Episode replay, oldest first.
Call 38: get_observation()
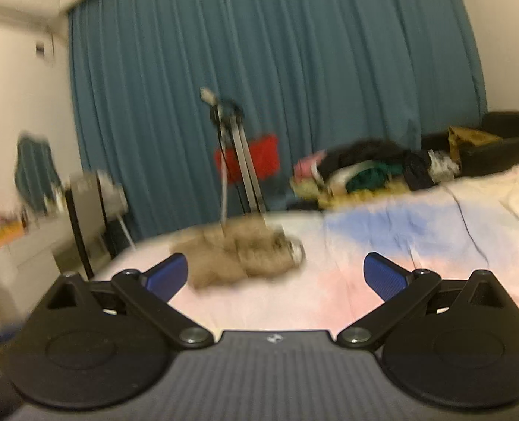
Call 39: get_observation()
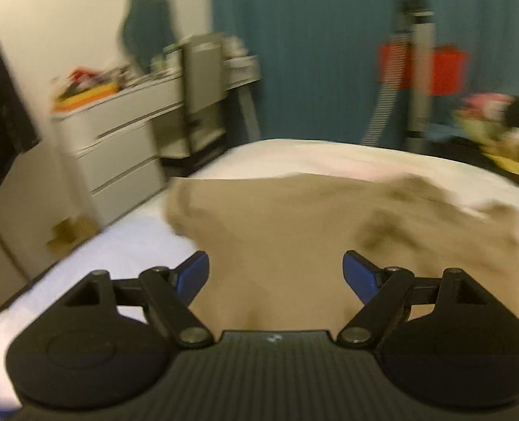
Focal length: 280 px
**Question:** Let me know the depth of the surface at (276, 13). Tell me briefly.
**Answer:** Estimated at 127 centimetres.

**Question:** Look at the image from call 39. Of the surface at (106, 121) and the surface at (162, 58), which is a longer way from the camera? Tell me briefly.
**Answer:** Probably the surface at (162, 58).

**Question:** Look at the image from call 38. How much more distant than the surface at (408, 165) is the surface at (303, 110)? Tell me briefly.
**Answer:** 32 centimetres.

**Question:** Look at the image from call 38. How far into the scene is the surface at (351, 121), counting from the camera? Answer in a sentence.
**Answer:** I'd say 152 centimetres.

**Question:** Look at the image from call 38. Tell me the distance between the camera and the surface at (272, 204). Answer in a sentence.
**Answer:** The surface at (272, 204) sits about 161 centimetres away.

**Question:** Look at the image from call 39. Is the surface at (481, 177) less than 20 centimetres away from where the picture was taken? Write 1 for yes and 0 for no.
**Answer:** 0

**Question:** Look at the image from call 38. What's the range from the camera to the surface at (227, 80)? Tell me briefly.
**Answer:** Maybe 155 centimetres.

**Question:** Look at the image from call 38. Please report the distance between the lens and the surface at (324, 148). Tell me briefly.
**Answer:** Around 159 centimetres.

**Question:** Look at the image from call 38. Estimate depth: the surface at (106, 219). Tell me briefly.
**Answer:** Maybe 146 centimetres.

